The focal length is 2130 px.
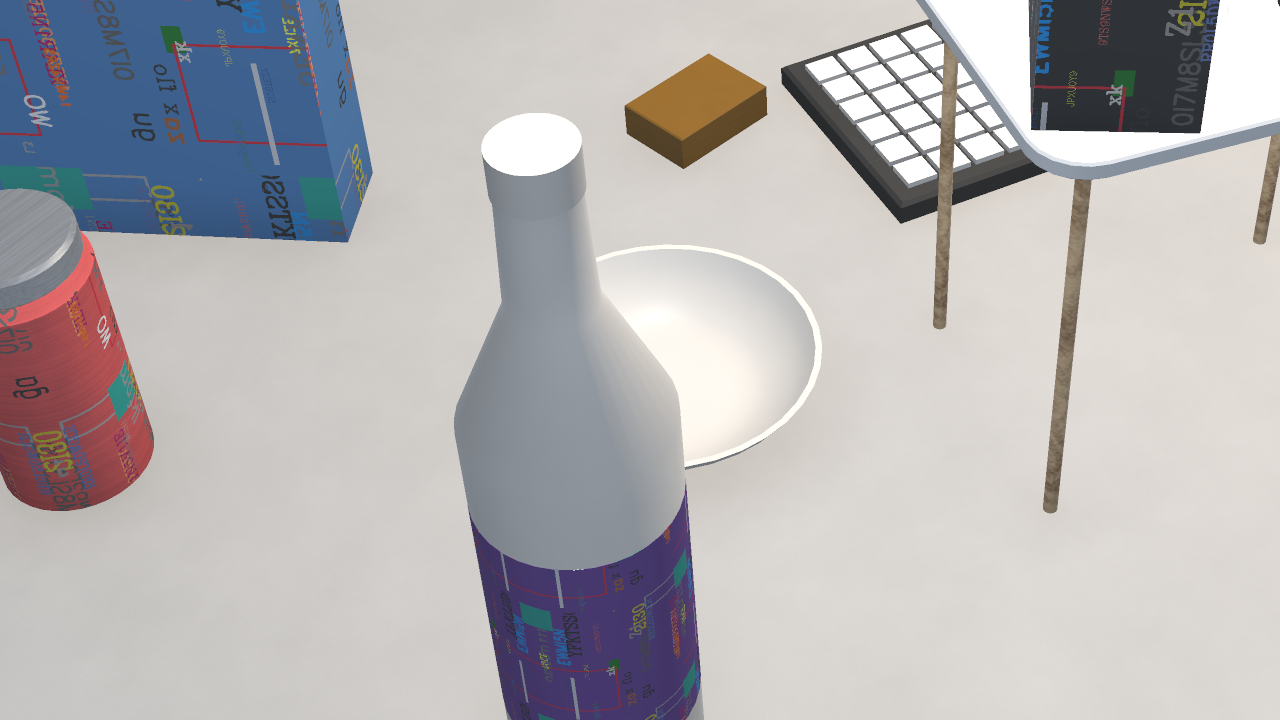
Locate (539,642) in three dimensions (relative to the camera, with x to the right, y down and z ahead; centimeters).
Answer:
(-3.5, 9.9, 74.5)

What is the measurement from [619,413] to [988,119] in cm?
45.8

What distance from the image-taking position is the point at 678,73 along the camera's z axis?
1.119m

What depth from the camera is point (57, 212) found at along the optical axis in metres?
0.884

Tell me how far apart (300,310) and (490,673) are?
0.812 feet

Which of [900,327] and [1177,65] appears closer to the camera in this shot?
[1177,65]

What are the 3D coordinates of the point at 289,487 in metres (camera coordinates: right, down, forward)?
(-0.157, 0.057, 0.953)

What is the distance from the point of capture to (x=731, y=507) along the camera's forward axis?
927 millimetres

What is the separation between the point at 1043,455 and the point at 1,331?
1.461 feet

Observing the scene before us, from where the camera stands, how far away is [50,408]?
2.955 feet

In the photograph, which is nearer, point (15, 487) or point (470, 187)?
point (15, 487)

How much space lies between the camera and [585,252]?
65.4cm

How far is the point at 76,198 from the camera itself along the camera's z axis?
107.4 centimetres

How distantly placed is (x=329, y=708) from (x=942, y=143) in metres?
0.352

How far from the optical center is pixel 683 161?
1.090m

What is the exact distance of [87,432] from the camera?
91.8 centimetres

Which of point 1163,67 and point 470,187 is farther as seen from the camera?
point 470,187
